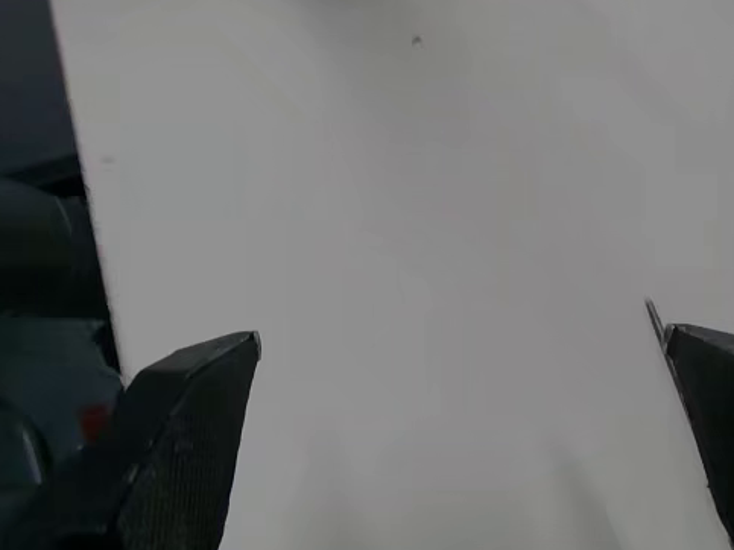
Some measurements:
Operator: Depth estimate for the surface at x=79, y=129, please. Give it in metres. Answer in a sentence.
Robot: The distance between the lens and the surface at x=79, y=129 is 0.260 m.
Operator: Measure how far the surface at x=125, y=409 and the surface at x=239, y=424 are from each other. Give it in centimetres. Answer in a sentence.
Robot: The real-world distance between the surface at x=125, y=409 and the surface at x=239, y=424 is approximately 2.5 cm.
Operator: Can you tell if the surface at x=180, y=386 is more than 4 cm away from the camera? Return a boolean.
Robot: True
